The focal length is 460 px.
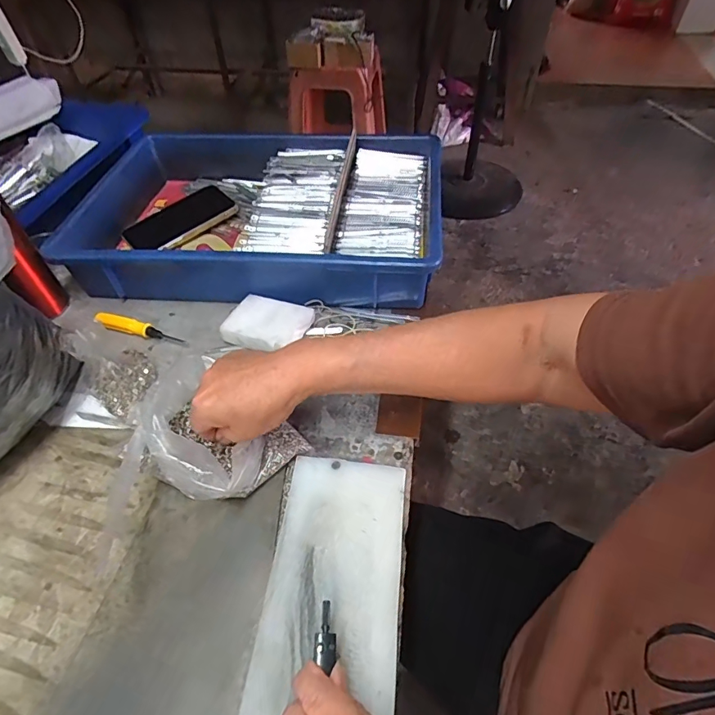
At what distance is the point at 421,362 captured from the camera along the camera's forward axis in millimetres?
333

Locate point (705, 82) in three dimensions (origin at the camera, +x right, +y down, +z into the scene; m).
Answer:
(1.454, -1.150, 1.916)

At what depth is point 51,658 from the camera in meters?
0.31

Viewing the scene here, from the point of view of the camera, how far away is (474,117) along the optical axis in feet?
6.41

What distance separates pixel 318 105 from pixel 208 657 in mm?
1812

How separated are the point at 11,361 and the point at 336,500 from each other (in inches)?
10.45

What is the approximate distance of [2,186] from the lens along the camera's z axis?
1.849 ft

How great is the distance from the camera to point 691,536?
209 mm

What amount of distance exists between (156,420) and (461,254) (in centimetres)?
134.1

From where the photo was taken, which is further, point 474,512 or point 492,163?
point 492,163

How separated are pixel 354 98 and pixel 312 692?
5.404ft

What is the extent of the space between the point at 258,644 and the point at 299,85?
1.64 meters

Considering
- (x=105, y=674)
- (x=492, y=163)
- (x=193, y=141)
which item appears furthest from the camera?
(x=492, y=163)

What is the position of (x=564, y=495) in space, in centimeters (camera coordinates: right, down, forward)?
(45.0, 30.1, 100.0)

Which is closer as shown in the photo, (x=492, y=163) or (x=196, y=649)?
(x=196, y=649)

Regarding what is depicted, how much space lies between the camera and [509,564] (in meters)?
0.42

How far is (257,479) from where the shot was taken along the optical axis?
14.86 inches

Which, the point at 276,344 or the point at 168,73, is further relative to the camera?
the point at 168,73

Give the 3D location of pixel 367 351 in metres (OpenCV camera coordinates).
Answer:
(0.008, -0.005, 0.337)

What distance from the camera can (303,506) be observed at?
36.4 centimetres

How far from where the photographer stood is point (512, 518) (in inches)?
39.47

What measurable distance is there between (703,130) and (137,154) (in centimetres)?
217.4

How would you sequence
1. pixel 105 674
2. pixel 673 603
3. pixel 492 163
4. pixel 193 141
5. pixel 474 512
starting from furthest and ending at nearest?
pixel 492 163
pixel 474 512
pixel 193 141
pixel 105 674
pixel 673 603
